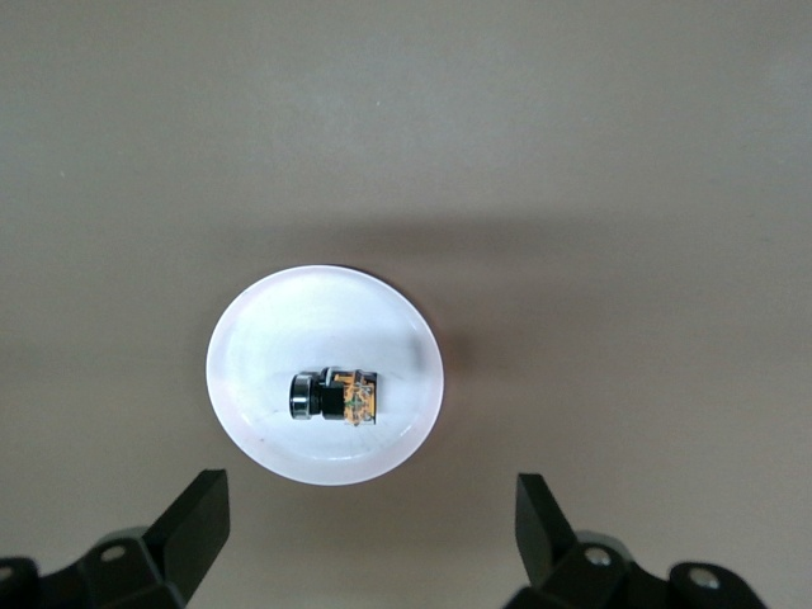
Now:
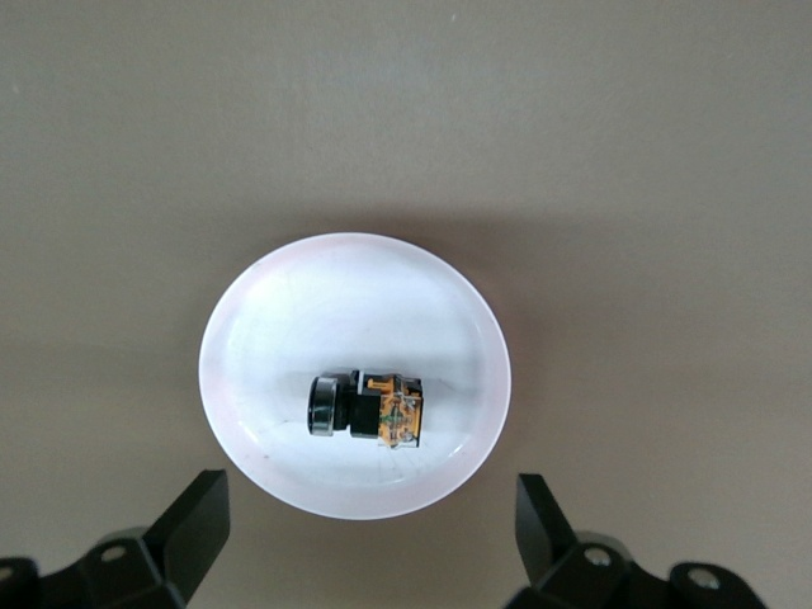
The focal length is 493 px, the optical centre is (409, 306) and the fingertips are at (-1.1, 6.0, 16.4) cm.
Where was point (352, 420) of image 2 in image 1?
[323, 406]
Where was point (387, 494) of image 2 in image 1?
[357, 464]
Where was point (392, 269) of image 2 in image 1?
[351, 291]
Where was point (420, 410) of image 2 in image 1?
[374, 395]
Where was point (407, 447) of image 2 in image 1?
[368, 425]
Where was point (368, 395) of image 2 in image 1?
[334, 386]
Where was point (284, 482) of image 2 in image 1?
[277, 459]
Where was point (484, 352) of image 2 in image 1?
[423, 350]
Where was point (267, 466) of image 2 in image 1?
[262, 447]
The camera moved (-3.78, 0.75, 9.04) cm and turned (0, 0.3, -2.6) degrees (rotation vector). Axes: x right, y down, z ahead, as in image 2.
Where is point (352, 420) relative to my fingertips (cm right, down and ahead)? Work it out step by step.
Match in image 1: (323, 406)
Lens distortion: small
With the camera's turn undone = (323, 406) rotated by (0, -0.3, 2.6) degrees = (316, 402)
Disparity in x = 316 - 352 = -36 px
Pixels from centre = 316 - 409 = -93 px
Depth = (focal length · move right - pixels from centre · move ahead) / disparity = (493 · (-3.78) - (-93) · 9.04) / (-36) = (-1863.54 - (-840.72)) / (-36) = -1022.82 / (-36) = 28.4 cm
Right of the camera = (x - centre x) · depth / focal length = (352 - 409) · 28.4 / 493 = -3.3 cm
Down from the camera = (y - centre y) · depth / focal length = (420 - 306) · 28.4 / 493 = 6.6 cm
Offset = (right, down, depth) - fingertips = (-3.3, 6.6, 28.4) - (-1.1, 6.0, 16.4) = (-2.2, 0.6, 12.0) cm
If I closed now, would that point be between the fingertips? no
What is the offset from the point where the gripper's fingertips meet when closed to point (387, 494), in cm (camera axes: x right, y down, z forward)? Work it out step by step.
Match in image 1: (357, 464)
Lens distortion: small
With the camera's turn undone = (357, 464) rotated by (0, -0.3, 2.6) degrees = (347, 462)
Disparity in x = 347 - 387 = -40 px
Pixels from centre = 347 - 409 = -62 px
Depth = (focal length · move right - pixels from centre · move ahead) / disparity = (493 · (-3.78) - (-62) · 9.04) / (-40) = (-1863.54 - (-560.48)) / (-40) = -1303.06 / (-40) = 32.6 cm
Right of the camera = (x - centre x) · depth / focal length = (387 - 409) · 32.6 / 493 = -1.5 cm
Down from the camera = (y - centre y) · depth / focal length = (494 - 306) · 32.6 / 493 = 12.4 cm
Offset = (right, down, depth) - fingertips = (-1.5, 12.4, 32.6) - (-1.1, 6.0, 16.4) = (-0.4, 6.4, 16.2) cm
If I closed now, would that point be between the fingertips? no
